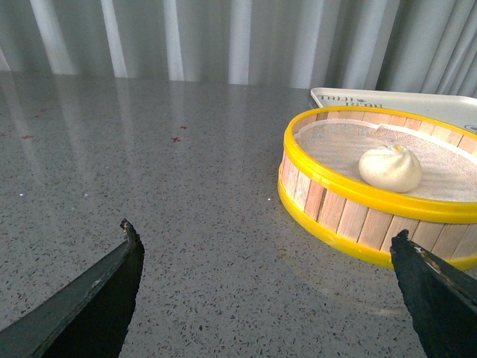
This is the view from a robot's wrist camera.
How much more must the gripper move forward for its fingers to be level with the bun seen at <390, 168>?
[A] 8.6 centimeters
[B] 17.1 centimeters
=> B
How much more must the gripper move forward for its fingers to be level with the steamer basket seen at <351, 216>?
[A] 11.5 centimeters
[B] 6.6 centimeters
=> A
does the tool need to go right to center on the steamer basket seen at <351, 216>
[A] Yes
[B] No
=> A
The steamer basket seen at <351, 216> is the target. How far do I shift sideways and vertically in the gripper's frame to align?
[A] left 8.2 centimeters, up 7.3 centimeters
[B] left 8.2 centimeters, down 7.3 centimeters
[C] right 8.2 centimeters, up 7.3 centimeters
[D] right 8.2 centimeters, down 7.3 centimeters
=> D
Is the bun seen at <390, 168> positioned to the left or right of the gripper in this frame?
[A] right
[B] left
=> A
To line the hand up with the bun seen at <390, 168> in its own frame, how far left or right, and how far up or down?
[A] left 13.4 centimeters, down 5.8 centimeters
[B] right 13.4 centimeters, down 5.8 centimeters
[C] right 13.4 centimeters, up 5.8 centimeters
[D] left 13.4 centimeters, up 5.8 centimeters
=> B
